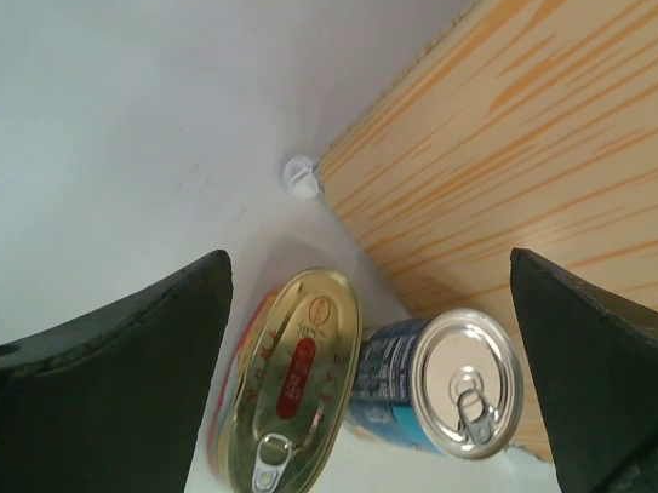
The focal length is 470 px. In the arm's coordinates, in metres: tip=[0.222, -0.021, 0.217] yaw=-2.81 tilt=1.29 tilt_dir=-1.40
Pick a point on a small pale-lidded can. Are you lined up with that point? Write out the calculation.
Small pale-lidded can: pixel (439, 383)
Where the gripper would land if lowered straight down: (223, 329)
Offset right in the image: about 0.102 m
Offset up in the image: about -0.035 m
Image right, in the arm's axes = (cos(yaw), sin(yaw)) = (cos(-2.81), sin(-2.81)) = (-0.946, -0.326)
Image up, in the arm's axes = (-sin(yaw), cos(yaw)) = (0.326, -0.946)
Move = offset right * image right + offset up * image up = 0.102 * (-0.946, -0.326) + (-0.035) * (0.326, -0.946) = (-0.108, 0.000) m
Target = tip + move = (0.222, -0.021) + (-0.108, 0.000) = (0.114, -0.021) m
Length of the move = sqrt((-0.108)^2 + 0.000^2) = 0.108 m
Lined up (within 0.02 m)? 0.108 >= 0.02, so no
